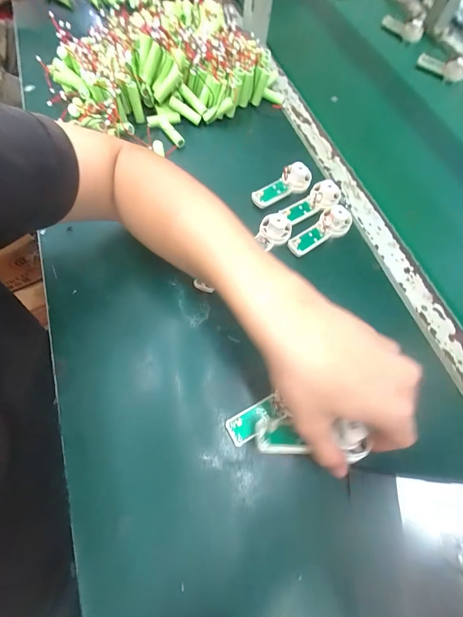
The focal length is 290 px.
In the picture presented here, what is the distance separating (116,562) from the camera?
9.39 inches

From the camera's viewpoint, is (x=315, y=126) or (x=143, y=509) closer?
(x=143, y=509)

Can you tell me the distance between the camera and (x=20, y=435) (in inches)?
11.02

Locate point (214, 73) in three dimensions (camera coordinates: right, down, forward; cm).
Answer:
(-2.4, -34.7, 42.5)

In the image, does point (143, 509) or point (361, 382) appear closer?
point (361, 382)

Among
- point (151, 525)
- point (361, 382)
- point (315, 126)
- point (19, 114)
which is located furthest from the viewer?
point (315, 126)

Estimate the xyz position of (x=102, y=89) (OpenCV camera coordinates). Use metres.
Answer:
(-0.180, -0.306, 0.402)

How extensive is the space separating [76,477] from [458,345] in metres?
0.424

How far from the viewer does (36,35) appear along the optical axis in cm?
59.8

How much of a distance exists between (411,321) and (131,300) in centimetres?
32.8

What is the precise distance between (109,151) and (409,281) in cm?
37.1

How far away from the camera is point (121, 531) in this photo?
249 mm

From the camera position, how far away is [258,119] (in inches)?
18.02

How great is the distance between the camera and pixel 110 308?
324mm

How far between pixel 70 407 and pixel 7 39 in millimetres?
990

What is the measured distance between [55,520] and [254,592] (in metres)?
0.190

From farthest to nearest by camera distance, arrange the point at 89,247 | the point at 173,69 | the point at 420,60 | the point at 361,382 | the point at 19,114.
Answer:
the point at 420,60, the point at 173,69, the point at 89,247, the point at 19,114, the point at 361,382

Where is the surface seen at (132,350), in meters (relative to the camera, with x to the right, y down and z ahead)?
(-0.106, 0.045, 0.310)

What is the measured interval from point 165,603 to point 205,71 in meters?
0.622

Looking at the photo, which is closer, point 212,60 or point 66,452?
point 66,452

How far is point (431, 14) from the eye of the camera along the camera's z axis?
652 millimetres

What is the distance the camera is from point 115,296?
13.00 inches

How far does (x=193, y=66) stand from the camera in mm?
424
